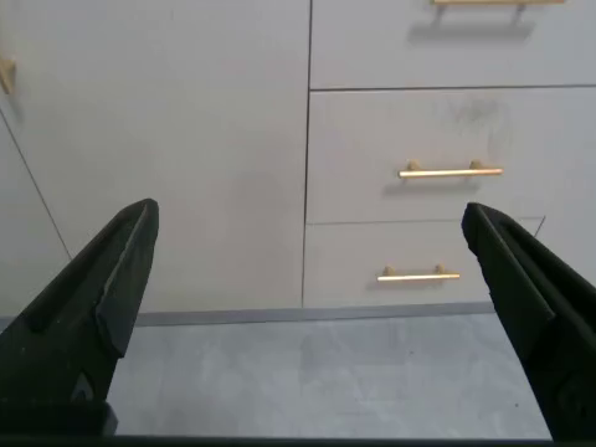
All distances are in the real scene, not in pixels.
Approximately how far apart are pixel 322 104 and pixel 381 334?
551 mm

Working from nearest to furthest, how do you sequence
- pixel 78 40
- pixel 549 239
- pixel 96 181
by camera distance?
pixel 78 40, pixel 96 181, pixel 549 239

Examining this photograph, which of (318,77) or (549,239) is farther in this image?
(549,239)

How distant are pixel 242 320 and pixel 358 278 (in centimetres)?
27.7

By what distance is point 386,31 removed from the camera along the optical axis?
0.490 metres

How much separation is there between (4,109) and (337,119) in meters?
0.447

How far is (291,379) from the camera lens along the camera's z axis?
817 millimetres

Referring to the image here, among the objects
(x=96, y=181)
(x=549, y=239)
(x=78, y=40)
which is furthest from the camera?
(x=549, y=239)

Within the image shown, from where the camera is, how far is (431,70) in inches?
20.78

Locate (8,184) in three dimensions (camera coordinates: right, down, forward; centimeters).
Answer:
(-44.3, -6.0, 60.2)

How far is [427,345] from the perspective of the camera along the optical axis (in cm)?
88.0

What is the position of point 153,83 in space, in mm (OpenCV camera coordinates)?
(-187, -181, 517)

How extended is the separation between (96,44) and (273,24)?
8.49 inches

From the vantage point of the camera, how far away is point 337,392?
80.4 cm

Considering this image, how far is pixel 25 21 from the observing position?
1.496 ft

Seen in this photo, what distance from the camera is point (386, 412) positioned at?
0.785 m

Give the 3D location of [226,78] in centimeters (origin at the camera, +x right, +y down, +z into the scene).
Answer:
(-9.2, -18.6, 51.8)

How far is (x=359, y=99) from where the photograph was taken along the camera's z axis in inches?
21.59

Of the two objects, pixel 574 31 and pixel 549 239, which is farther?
pixel 549 239

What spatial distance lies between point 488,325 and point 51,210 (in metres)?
0.908

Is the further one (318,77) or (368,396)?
(368,396)

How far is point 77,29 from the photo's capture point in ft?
1.528

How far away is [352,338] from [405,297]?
14.5 centimetres
